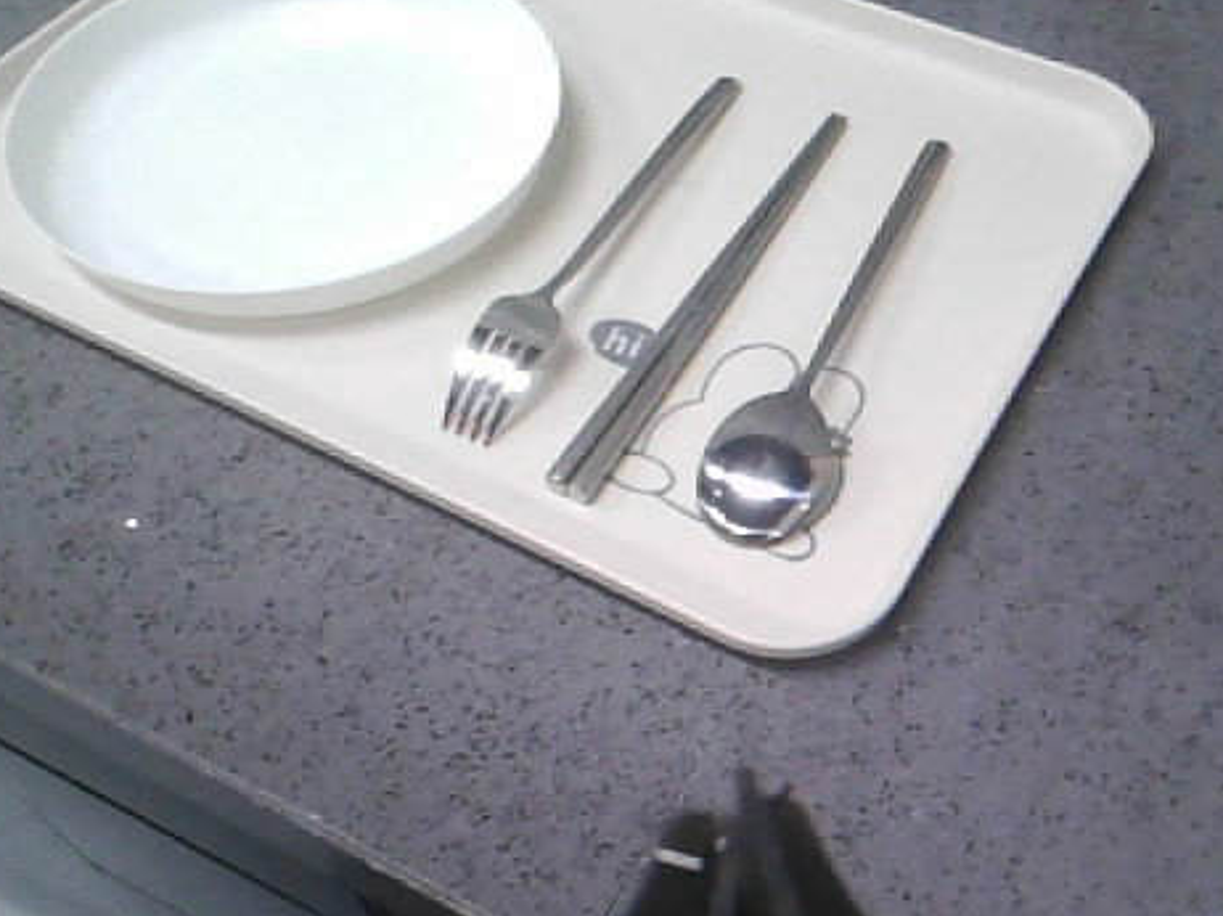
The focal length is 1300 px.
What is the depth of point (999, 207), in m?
0.439
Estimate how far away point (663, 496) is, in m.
0.373
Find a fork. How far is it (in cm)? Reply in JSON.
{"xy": [498, 358], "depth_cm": 38.6}
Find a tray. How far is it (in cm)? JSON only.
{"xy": [647, 25], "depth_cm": 49.3}
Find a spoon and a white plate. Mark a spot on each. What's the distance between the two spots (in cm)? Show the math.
Spoon: at (769, 477), depth ≈ 37.4 cm
White plate: at (281, 131), depth ≈ 45.6 cm
Offset across the image ≈ 20.8 cm
Depth offset = 45.6 - 37.4 = 8.2 cm
Total distance = √(offset across the image² + depth offset²) = √(20.8² + 8.2²) = 22.4 cm
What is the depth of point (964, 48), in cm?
47.5
